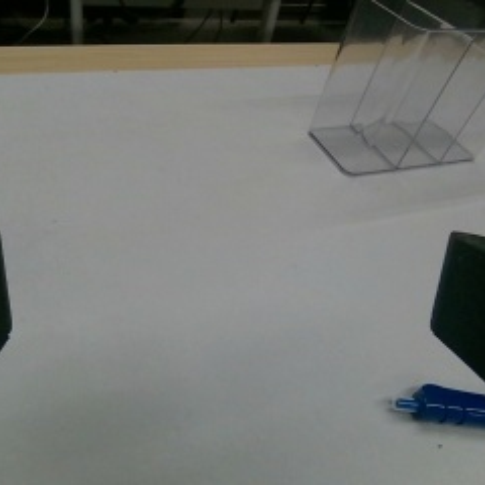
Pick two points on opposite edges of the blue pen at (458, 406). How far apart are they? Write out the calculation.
Real size ≈ 1.4 cm
Edge pixels: (457, 422), (461, 390)
Size in the image = √((461 - 457)² + (422 - 390)²) = 32 px
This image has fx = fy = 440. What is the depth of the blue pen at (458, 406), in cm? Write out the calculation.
Distance from the camera = focal length · real size / size in the image = 440 · 1.4 / 32 = 19.2 cm
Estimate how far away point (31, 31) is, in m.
1.53
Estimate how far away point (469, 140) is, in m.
0.32
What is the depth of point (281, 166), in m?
0.30
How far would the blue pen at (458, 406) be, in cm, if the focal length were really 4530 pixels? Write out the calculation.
Distance from the camera = focal length · real size / size in the image = 4530 · 1.4 / 32 = 198.2 cm
